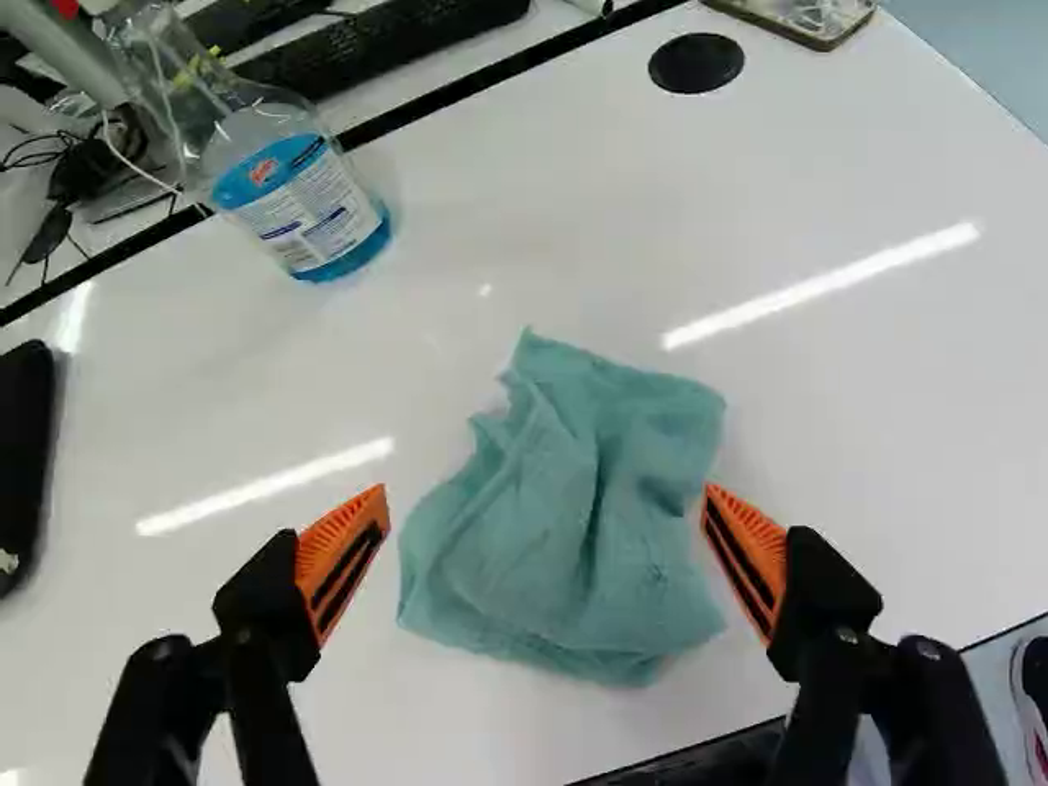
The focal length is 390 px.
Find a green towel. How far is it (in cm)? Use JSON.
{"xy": [547, 557], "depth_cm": 21.6}
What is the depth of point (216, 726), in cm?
25.4
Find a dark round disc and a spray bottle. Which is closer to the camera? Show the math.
Dark round disc: at (696, 61), depth ~ 38.0 cm
Spray bottle: at (259, 159), depth ~ 27.4 cm
Depths: 27.4 < 38.0
Closer to the camera: spray bottle
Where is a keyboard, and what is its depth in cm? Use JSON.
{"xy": [347, 53], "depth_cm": 44.3}
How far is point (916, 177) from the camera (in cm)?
29.8
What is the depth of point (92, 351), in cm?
41.6
